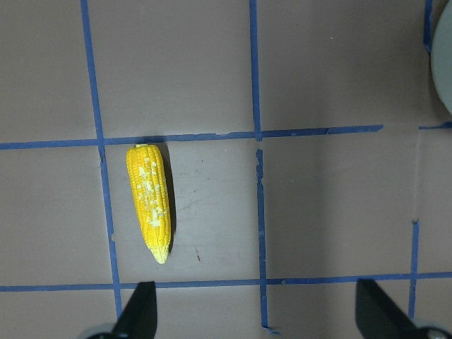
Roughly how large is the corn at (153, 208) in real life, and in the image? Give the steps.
Real size ~ 18.0 cm
Opposite edges: (141, 144), (163, 262)
Apparent size = sqrt((163 - 141)**2 + (262 - 144)**2) = 120 px
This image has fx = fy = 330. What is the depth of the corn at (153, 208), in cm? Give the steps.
Distance = focal length * real size / apparent size = 330 * 18.0 / 120 = 49.5 cm
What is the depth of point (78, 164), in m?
0.50
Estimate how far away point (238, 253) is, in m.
0.52
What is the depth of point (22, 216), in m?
0.52
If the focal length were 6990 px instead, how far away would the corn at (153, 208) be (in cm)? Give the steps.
Distance = focal length * real size / apparent size = 6990 * 18.0 / 120 = 1048.5 cm
